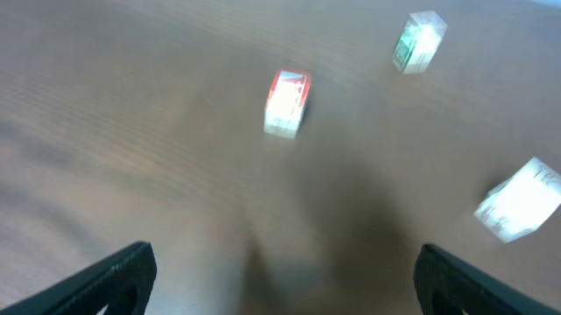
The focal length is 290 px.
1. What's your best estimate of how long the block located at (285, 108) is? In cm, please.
I'd say 6.0 cm.
